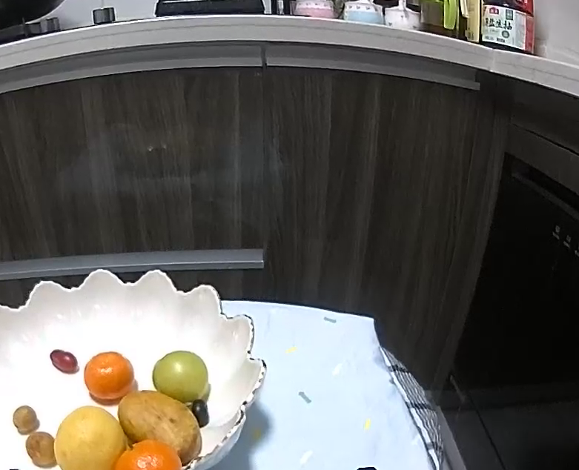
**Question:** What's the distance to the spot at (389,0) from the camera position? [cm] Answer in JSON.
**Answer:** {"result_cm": 90.5}

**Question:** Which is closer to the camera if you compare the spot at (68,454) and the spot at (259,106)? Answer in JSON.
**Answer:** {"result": "spot at (68,454)"}

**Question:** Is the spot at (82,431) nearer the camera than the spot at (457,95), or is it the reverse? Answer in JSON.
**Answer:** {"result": "spot at (82,431)"}

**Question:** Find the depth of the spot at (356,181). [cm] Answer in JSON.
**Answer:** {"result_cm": 74.8}

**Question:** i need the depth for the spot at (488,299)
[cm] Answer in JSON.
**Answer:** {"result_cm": 77.4}

